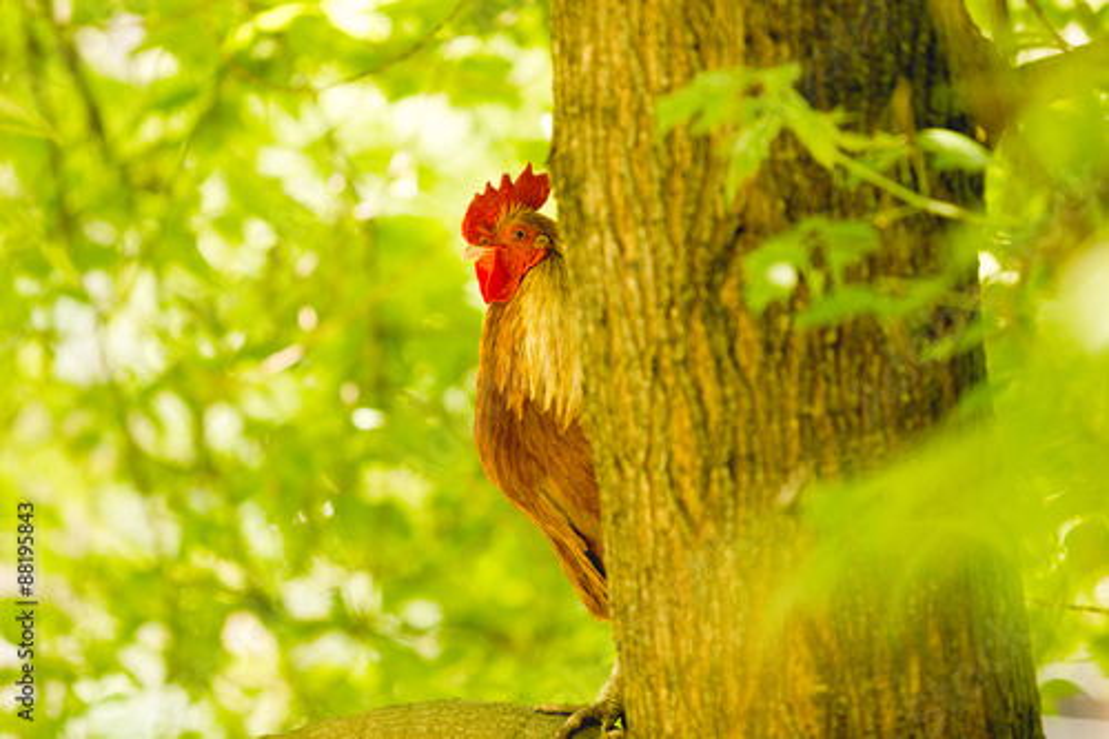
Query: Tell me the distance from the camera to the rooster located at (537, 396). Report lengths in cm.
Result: around 146 cm
